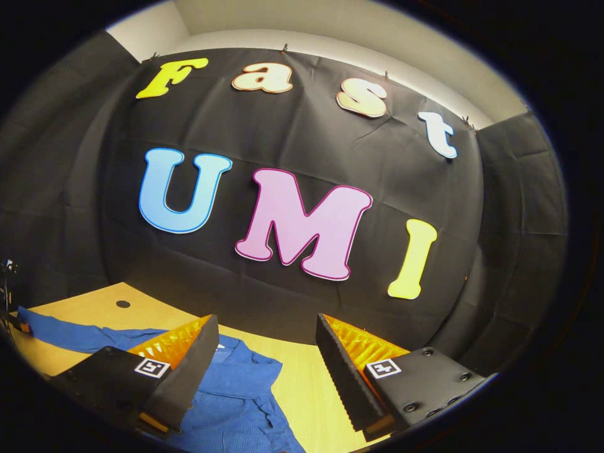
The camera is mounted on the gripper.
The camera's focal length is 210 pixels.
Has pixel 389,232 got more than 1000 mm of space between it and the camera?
No

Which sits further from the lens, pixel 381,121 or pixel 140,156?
Pixel 381,121

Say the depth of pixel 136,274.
560 mm

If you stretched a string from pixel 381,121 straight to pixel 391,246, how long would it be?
531 mm

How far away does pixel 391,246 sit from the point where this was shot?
621 mm

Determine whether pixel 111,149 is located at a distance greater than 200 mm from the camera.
Yes

